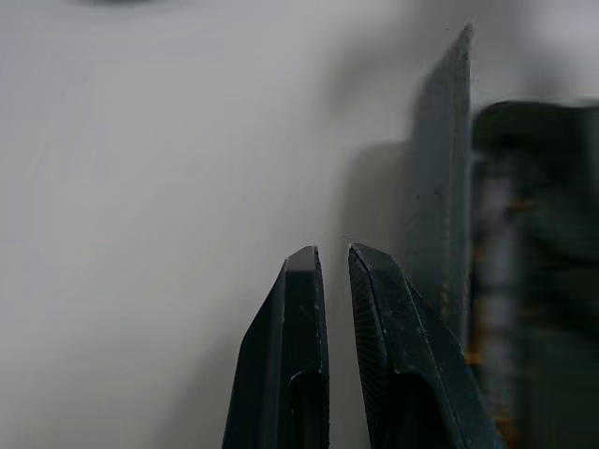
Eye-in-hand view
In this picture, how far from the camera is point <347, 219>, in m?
0.156
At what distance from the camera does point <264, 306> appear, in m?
0.073
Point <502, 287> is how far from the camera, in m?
0.129
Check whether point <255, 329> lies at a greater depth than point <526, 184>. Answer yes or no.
no
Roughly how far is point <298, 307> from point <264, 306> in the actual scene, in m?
0.007
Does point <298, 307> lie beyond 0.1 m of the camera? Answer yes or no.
no
